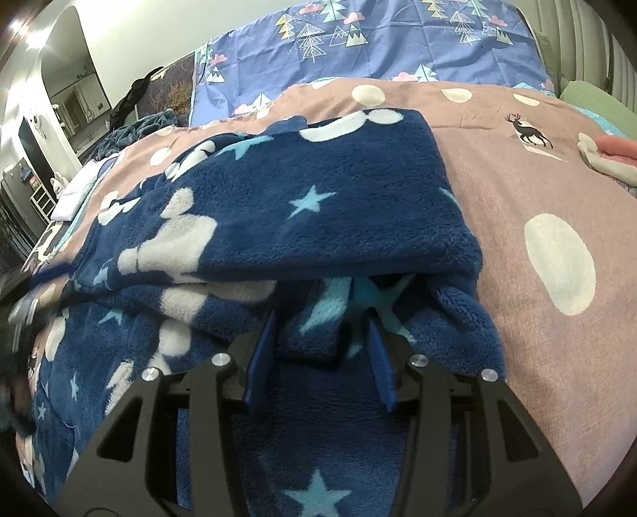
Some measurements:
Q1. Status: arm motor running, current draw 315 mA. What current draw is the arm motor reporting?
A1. The arm motor is reporting a current draw of 315 mA.

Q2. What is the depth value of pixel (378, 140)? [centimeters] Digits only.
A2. 15.5

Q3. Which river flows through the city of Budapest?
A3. The Danube

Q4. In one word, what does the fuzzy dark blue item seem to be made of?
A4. Fleece

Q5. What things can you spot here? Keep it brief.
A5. Fuzzy navy fabric, black grippers, dotted bedding, blue tree-print fabric, mirror

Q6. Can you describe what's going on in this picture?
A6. Two black grippers are at a fuzzy navy fabric item with stars, which lies partly folded on a bed with a pink dotted cover.

